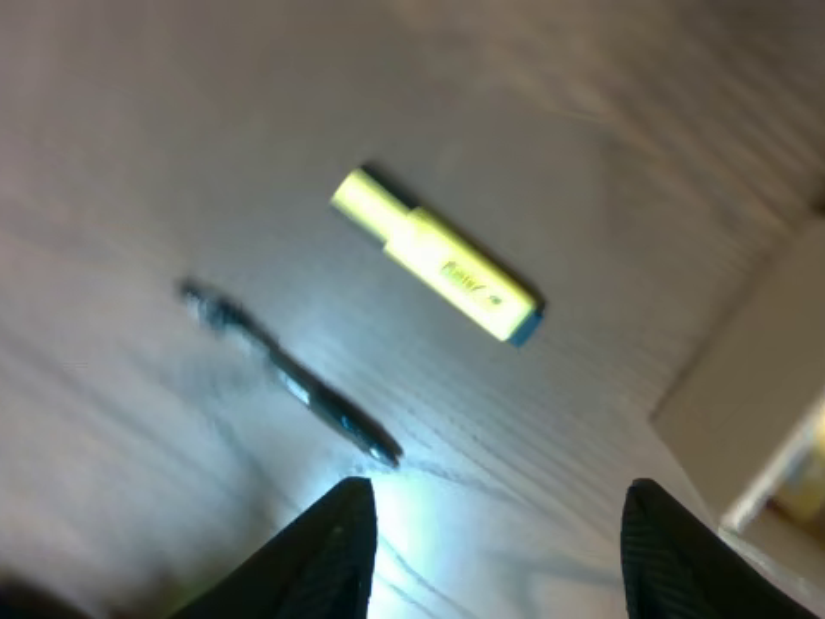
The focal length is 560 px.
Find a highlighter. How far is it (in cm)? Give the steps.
Pixel: (427, 248)
Opposite edges: (342, 182), (533, 329)
Size in the image = sqrt((533 - 342)^2 + (329 - 182)^2) = 241 px
Physical size ≈ 11.4 cm
Distance = focal length * physical size / size in the image = 560 * 11.4 / 241 = 26.5 cm
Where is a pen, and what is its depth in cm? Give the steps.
Pixel: (224, 317)
Opposite edges: (181, 282), (398, 457)
Size in the image = sqrt((398 - 181)^2 + (457 - 282)^2) = 279 px
Physical size ≈ 14.3 cm
Distance = focal length * physical size / size in the image = 560 * 14.3 / 279 = 28.7 cm
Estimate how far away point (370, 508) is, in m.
0.095
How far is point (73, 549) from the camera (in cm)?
30.7
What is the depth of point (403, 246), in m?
0.265
